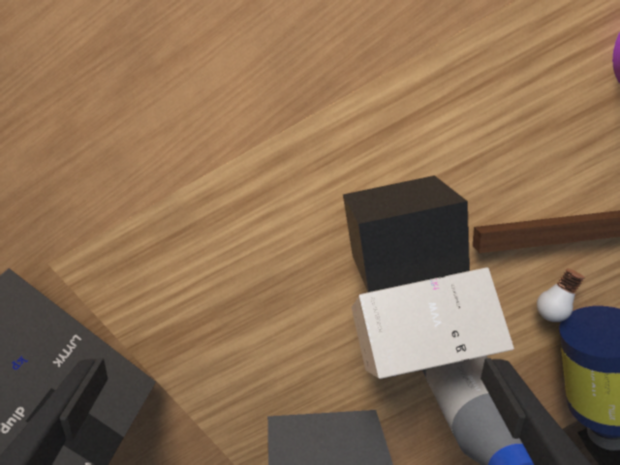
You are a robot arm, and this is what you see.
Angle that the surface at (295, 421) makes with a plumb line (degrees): 0
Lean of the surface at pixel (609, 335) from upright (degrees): 0
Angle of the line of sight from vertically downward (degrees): 24
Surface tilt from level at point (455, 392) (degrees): 90
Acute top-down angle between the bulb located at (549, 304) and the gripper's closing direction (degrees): 70
